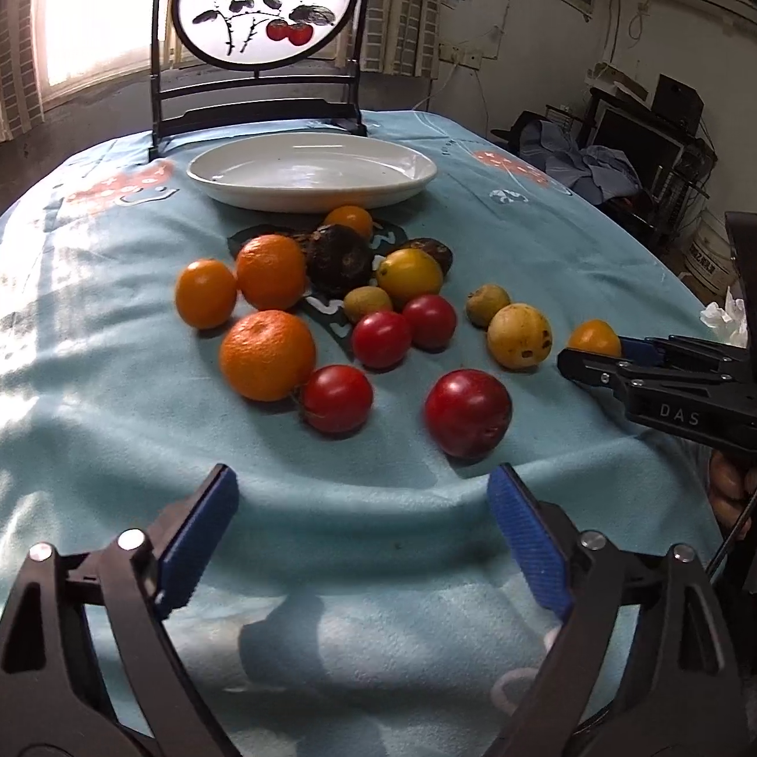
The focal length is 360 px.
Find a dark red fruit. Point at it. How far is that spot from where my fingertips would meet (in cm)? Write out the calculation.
Where the fingertips would meet: at (361, 463), depth ~ 13.1 cm
Dark red fruit: at (466, 411), depth ~ 14.0 cm
Forward = object depth - fingertip depth = 14.0 - 13.1 = 0.9 cm
Right of the fingertips ~ 4.3 cm
Down from the fingertips ~ -1.8 cm
Total distance = sqrt(forward**2 + right**2 + down**2) = sqrt(0.9**2 + 4.3**2 + (-1.8)**2) = 4.7 cm
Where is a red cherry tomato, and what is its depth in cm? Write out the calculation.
Position in the image: (337, 398)
Opposite edges: (301, 399), (372, 399)
Span in the image = 372 - 301 = 71 px
True span ~ 3.1 cm
Depth = focal length * true span / span in the image = 360 * 3.1 / 71 = 15.7 cm
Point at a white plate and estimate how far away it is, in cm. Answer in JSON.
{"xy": [289, 172], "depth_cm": 35.6}
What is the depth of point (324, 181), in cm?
34.0
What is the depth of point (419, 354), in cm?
19.8
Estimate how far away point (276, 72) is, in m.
0.843
